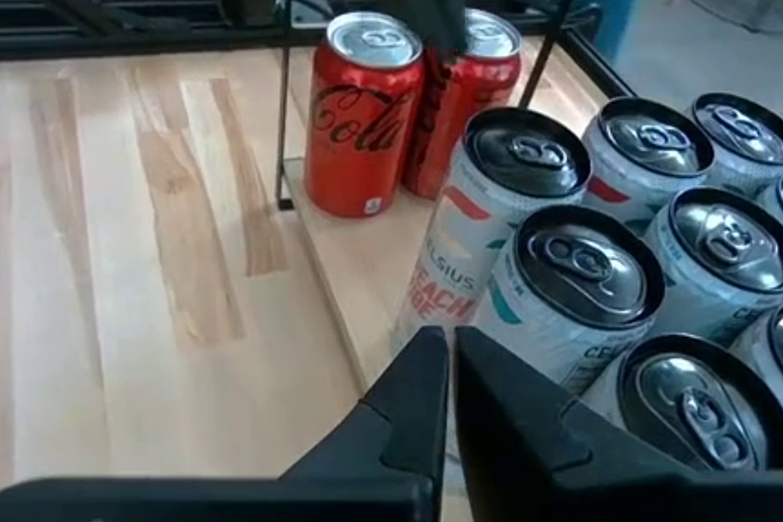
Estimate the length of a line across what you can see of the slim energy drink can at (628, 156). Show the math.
True size ≈ 4.7 cm
Edge pixels: (586, 133), (685, 188)
Apparent size = √((685 − 586)² + (188 − 133)²) = 113 px
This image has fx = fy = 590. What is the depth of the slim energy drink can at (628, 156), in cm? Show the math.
Depth = focal length × true size ÷ apparent size = 590 × 4.7 ÷ 113 = 24.5 cm
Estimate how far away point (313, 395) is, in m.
0.368
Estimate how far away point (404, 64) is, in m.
0.319
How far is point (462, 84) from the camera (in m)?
0.351
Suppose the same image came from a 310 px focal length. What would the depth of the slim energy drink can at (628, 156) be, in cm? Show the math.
Depth = focal length × true size ÷ apparent size = 310 × 4.7 ÷ 113 = 12.9 cm
